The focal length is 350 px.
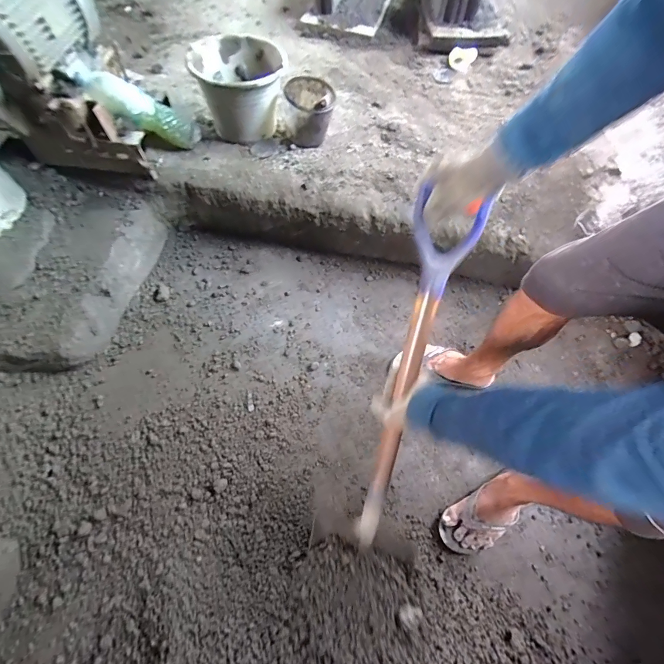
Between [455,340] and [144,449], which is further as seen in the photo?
[455,340]

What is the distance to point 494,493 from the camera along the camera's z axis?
0.809 m

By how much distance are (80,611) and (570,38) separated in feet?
7.285

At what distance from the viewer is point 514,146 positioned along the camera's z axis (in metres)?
0.447

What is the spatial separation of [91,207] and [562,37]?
67.06 inches

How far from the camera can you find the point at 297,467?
0.873 meters

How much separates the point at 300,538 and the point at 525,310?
67.7 cm

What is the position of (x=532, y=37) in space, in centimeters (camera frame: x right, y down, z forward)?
(75.4, -110.7, 132.6)

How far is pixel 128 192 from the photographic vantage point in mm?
976

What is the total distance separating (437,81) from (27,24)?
1.158 metres

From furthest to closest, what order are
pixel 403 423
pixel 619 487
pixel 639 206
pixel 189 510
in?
pixel 639 206 > pixel 189 510 > pixel 403 423 > pixel 619 487

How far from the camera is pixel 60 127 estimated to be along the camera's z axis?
0.848 metres

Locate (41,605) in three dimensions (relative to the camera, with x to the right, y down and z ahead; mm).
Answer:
(-586, 553, 713)

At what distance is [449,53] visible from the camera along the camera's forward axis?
49.07 inches

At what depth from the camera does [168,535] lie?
766mm

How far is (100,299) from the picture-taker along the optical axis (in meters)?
0.905

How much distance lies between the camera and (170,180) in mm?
959

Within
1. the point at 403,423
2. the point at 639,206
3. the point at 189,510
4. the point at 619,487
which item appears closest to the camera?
the point at 619,487

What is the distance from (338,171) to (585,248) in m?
0.695

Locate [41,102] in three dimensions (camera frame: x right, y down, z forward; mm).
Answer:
(-639, -506, 778)

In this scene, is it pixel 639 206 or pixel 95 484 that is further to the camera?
pixel 639 206

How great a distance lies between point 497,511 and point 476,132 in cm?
109.9
